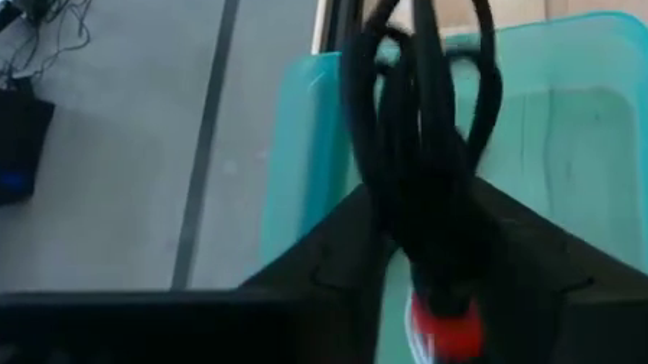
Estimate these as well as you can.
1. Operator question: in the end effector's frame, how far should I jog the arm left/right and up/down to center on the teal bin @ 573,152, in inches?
Right by 3.4 in, down by 1.7 in.
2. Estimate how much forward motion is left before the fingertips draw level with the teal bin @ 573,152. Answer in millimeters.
About 119 mm.
